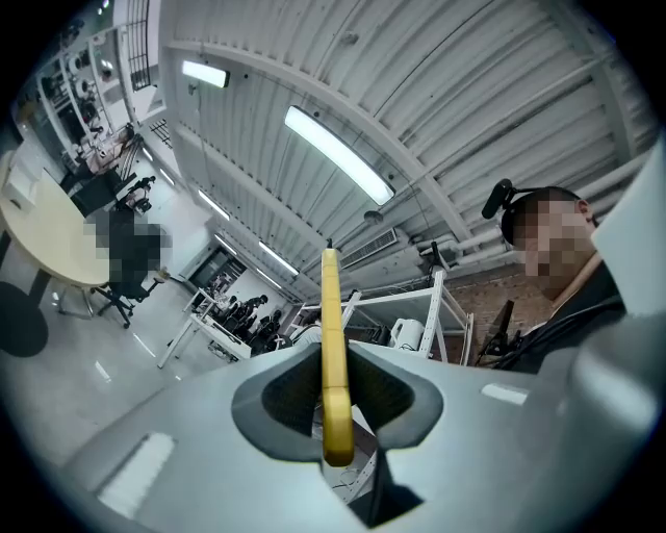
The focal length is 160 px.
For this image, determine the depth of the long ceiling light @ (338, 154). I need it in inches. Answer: Approximately 45.2 in
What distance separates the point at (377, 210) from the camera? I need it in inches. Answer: Approximately 71.5 in
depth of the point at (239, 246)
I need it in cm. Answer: Approximately 521.0 cm
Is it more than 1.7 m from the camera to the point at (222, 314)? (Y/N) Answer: Y
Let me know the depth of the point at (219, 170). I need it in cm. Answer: Approximately 270.9 cm
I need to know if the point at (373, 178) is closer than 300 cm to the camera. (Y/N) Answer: Y
